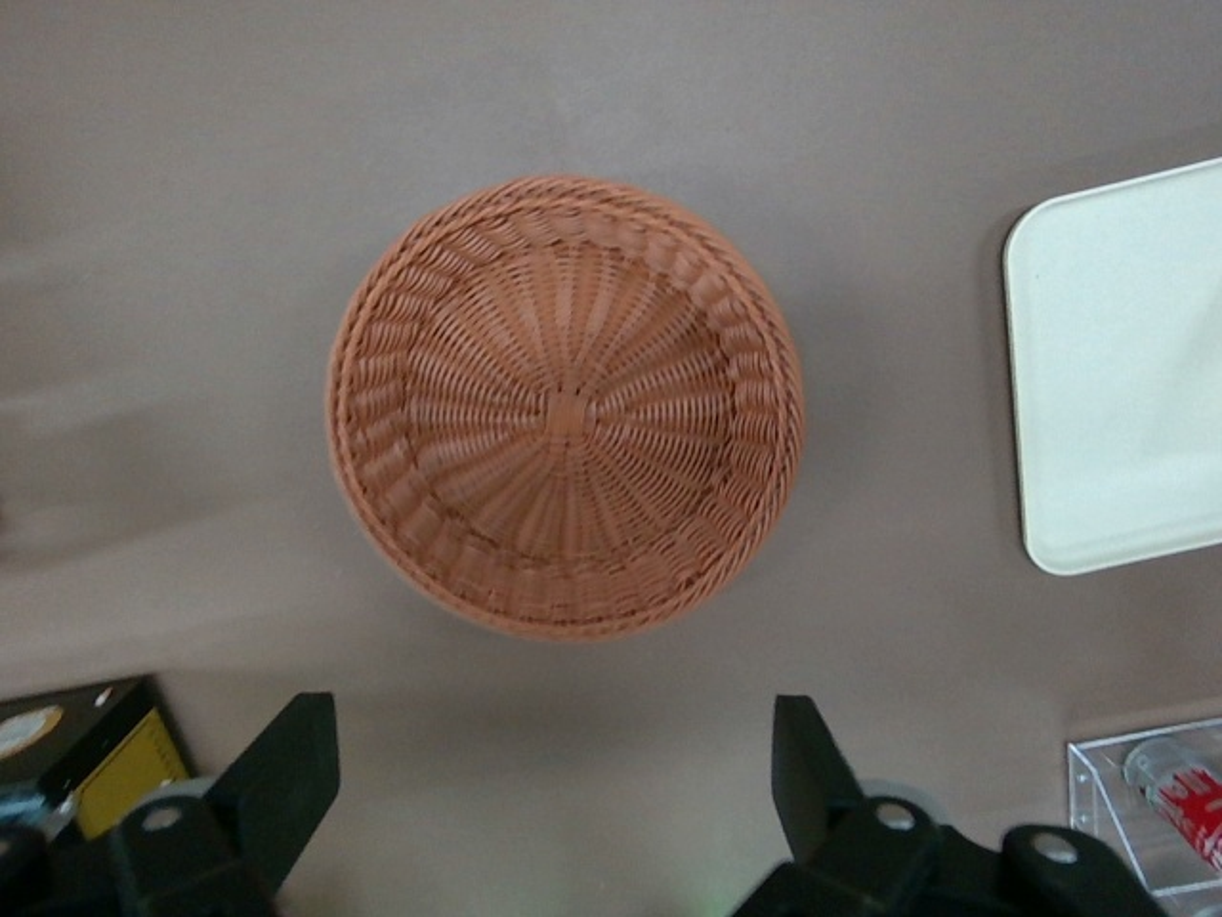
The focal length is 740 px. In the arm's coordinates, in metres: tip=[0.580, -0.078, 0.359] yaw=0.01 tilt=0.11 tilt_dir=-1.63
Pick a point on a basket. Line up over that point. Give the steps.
Basket: pixel (568, 405)
Spot straight below the gripper: (598, 404)
Offset right in the picture ≈ -0.020 m
Offset up in the picture ≈ -0.001 m
Picture right, in the arm's axes = (cos(yaw), sin(yaw)) = (cos(0.01), sin(0.01)) = (1.000, 0.010)
Picture up, in the arm's axes = (-sin(yaw), cos(yaw)) = (-0.010, 1.000)
Move = offset right · picture right + offset up · picture up = -0.020 · (1.000, 0.010) + (-0.001) · (-0.010, 1.000) = (-0.020, -0.001) m
Goal = tip + move = (0.580, -0.078) + (-0.020, -0.001) = (0.560, -0.079) m
Length of the move = √((-0.020)² + (-0.001)²) = 0.02002 m
Lined up already (within 0.02 m)? 0.02002 ≥ 0.02, so no
